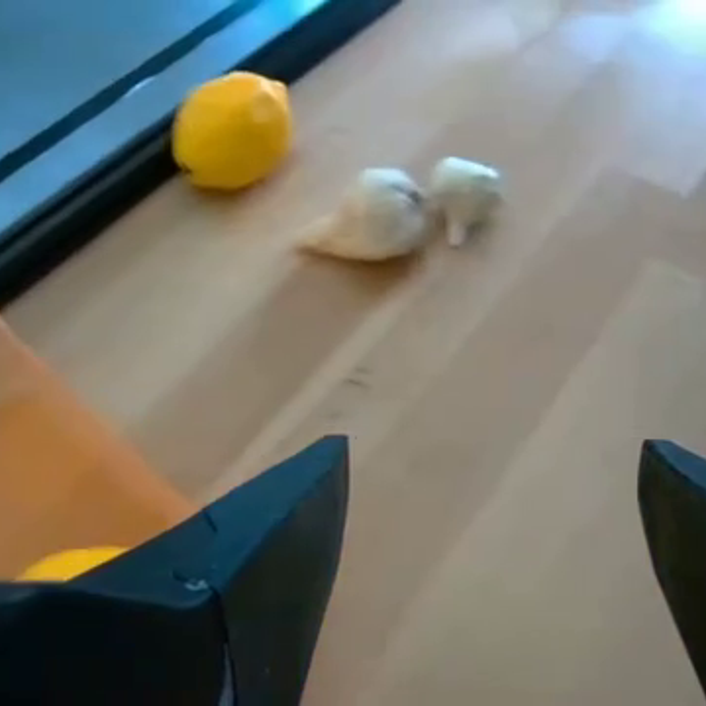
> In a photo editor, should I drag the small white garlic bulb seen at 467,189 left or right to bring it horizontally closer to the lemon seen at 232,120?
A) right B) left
B
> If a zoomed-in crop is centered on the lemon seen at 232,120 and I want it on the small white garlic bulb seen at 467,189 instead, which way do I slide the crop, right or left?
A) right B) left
A
